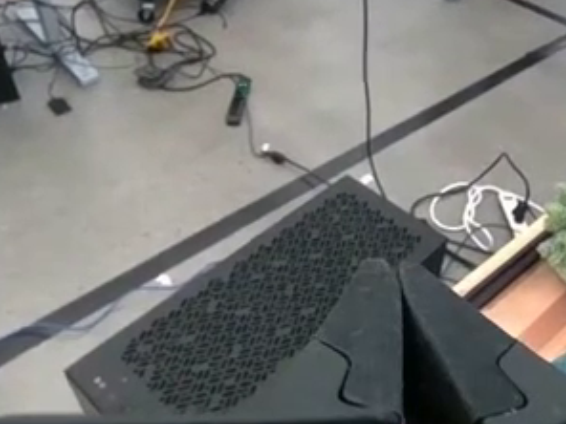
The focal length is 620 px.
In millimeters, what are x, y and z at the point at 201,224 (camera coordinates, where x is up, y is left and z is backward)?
(-36, 243, -1937)

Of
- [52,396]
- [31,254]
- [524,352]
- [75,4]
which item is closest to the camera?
[524,352]

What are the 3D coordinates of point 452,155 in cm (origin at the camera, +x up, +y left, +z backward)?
(20.1, -60.5, -215.5)

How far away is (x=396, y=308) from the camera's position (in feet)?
0.277

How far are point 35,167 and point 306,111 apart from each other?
966 mm

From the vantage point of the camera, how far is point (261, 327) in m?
0.958

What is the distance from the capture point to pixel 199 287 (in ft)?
3.328

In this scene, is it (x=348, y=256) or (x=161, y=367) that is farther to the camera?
(x=348, y=256)

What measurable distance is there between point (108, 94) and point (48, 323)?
1063 mm

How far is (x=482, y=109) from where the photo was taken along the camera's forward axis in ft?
7.709

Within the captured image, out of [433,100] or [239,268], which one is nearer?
[239,268]

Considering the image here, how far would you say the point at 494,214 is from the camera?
1.930 meters

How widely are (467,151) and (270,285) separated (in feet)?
4.550

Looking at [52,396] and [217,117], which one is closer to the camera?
[52,396]

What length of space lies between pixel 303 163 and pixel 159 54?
92.9 cm

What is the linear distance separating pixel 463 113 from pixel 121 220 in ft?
4.321

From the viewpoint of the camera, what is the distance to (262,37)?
2.760 metres

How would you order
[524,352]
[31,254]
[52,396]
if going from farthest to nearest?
[31,254]
[52,396]
[524,352]

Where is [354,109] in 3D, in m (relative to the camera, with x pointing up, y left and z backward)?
(0.394, -0.279, -2.357)

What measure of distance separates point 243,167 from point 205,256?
0.417 m

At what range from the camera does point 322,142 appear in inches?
87.42

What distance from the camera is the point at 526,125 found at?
89.96 inches

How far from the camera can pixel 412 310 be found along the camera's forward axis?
8.4cm
